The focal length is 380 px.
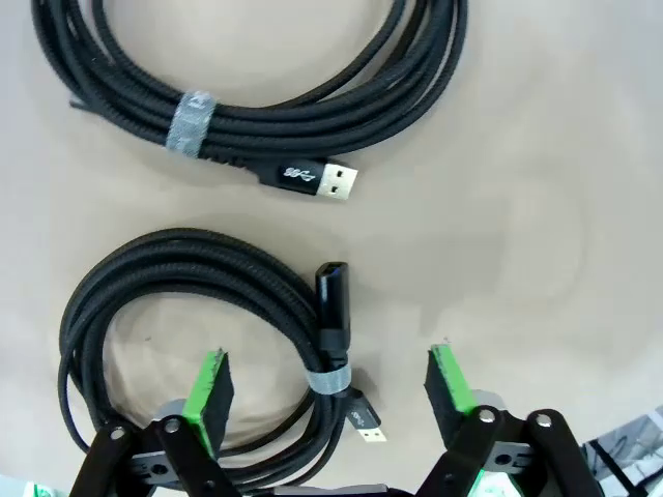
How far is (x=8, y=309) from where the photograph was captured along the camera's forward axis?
0.13 m

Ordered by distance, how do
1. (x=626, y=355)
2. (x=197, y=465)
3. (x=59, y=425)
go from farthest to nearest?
(x=626, y=355), (x=59, y=425), (x=197, y=465)

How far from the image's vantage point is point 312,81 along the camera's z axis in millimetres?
121

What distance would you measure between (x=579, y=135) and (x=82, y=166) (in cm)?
21.4

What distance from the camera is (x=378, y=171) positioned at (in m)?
0.14

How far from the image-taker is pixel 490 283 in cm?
16.3

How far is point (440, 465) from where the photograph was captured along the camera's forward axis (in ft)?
0.25

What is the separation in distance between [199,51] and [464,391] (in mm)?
143

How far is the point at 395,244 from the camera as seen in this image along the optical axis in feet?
0.49

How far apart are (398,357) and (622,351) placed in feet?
0.61

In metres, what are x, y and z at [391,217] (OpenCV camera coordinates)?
(0.023, -0.014, 0.144)

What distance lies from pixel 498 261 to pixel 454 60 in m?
0.09

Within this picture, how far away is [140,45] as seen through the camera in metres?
0.11

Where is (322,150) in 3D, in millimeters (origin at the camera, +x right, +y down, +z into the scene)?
(-3, -33, 118)

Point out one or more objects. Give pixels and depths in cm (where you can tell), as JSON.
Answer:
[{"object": "cables", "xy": [281, 122]}, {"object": "coiled cable", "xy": [196, 260]}, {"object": "USB plug", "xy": [316, 179], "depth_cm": 12.8}]

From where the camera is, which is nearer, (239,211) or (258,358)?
(239,211)

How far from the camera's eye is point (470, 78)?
0.13 m

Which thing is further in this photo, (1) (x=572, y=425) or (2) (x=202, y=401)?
(1) (x=572, y=425)
